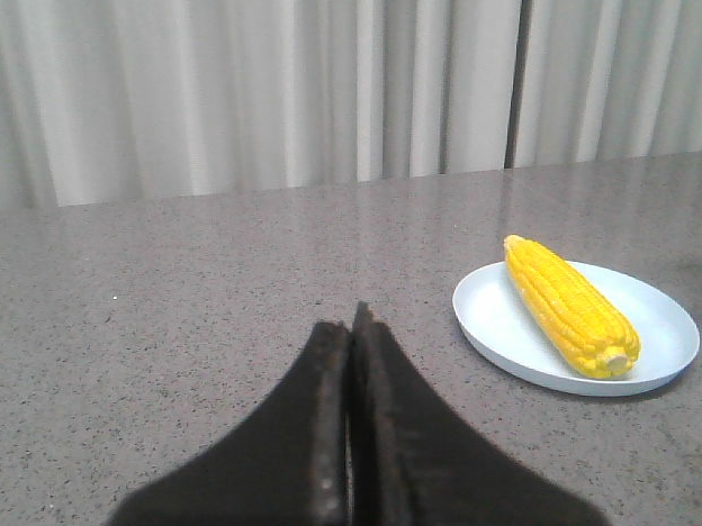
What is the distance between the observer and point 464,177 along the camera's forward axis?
32.73 inches

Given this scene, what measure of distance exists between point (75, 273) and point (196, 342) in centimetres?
20.0

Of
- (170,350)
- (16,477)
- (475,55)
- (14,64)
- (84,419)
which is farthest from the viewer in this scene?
(475,55)

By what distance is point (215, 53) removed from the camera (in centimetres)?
71.3

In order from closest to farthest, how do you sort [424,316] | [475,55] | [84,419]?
[84,419] < [424,316] < [475,55]

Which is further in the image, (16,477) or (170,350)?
(170,350)

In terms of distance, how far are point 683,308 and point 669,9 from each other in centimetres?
57.0

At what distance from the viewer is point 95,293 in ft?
1.729

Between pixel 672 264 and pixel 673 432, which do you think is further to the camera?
pixel 672 264

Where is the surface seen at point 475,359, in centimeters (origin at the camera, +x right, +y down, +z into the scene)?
(9.5, 7.3, 42.4)

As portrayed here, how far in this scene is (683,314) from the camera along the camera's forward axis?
44.1 cm

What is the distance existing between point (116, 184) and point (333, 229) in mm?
324

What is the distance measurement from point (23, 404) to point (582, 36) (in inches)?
33.22

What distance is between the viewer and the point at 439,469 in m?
0.069

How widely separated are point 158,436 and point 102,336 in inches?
5.54

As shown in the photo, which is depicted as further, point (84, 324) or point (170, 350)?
point (84, 324)

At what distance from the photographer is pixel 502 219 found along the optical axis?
67.3cm

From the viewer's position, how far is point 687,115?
3.039 ft

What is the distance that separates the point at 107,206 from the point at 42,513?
0.510m

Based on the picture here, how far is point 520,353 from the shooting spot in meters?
0.426

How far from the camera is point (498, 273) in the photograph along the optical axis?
0.517 metres

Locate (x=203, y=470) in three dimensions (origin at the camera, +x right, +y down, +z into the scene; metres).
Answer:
(-0.017, 0.024, 0.067)

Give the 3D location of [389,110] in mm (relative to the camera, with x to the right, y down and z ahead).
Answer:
(57, -226, 807)
